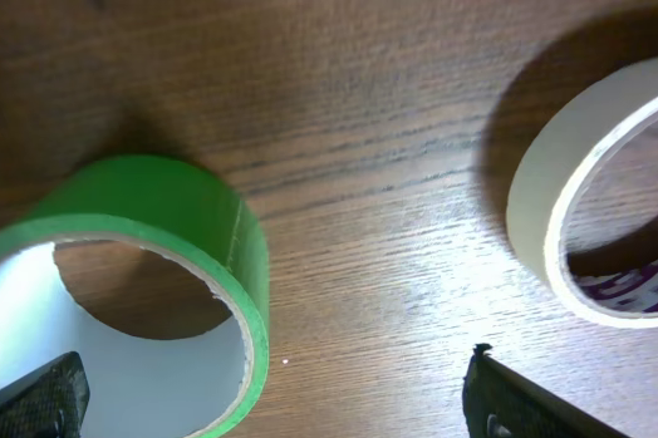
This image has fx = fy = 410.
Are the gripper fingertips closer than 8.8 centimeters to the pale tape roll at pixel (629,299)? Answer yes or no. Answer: no
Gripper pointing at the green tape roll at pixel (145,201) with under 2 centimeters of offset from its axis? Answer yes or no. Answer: no
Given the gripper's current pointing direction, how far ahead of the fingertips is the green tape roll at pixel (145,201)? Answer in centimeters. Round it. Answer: 3
